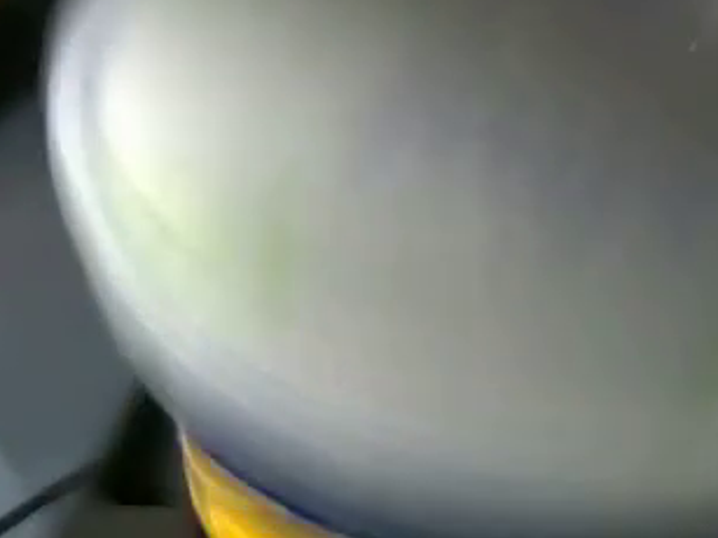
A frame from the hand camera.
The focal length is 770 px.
Input: Give the depth of the spot at pixel (57, 487) relative to the camera. (in millimeters)
Output: ~246 millimeters
Input: Report the depth value at the spot at pixel (19, 468). (in millimeters)
Output: ~250 millimeters
Input: Depth to the spot at pixel (3, 321), please. (in millimeters)
Output: ~287 millimeters
Input: Tell me the distance between the spot at pixel (57, 487) and the spot at pixel (12, 471). (in millimeters)
Output: ~17 millimeters
